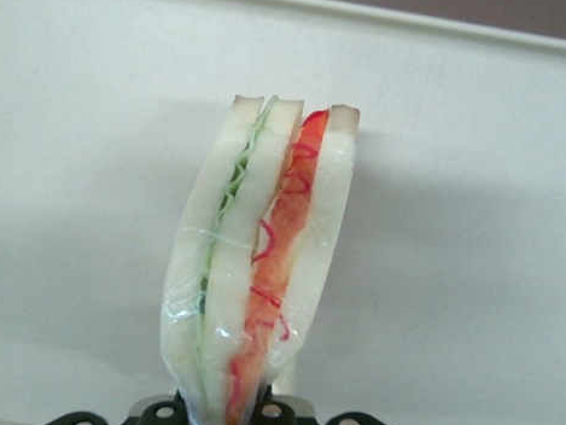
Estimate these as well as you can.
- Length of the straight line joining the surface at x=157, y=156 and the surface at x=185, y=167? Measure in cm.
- 1.4 centimeters.
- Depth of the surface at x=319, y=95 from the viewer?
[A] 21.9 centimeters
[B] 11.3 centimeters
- [A]
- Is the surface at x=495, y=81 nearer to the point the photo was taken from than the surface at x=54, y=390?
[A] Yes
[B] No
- [A]
